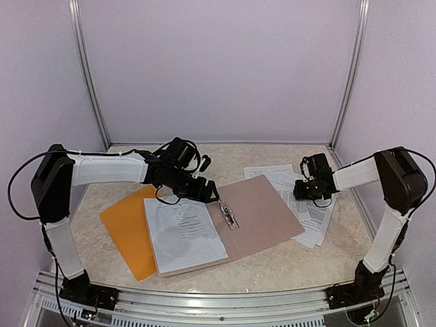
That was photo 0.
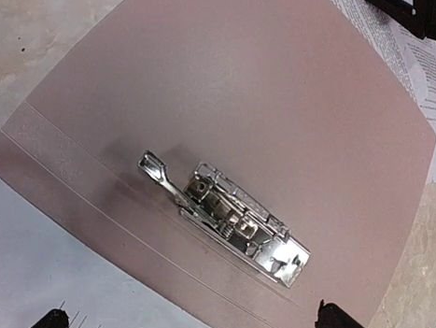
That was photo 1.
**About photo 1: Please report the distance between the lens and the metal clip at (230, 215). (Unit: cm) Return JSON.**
{"estimate_cm": 18.5}

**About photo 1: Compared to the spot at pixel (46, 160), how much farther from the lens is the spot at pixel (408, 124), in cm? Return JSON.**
{"estimate_cm": 13.8}

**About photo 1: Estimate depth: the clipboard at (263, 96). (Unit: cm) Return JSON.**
{"estimate_cm": 22.1}

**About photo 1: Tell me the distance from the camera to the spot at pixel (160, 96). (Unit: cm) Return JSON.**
{"estimate_cm": 19.0}

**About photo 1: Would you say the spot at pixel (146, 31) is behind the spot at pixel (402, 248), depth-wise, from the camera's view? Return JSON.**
{"estimate": false}

